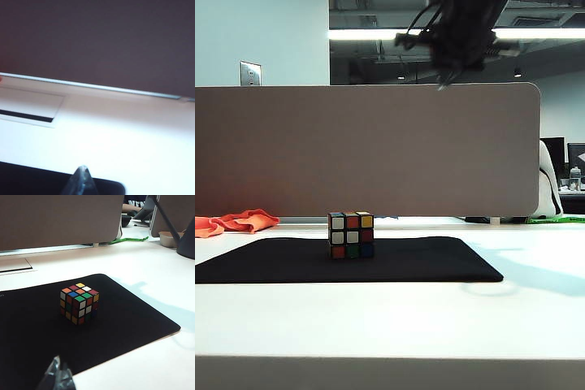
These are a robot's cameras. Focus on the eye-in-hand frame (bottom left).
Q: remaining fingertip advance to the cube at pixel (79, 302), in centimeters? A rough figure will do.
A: 26 cm
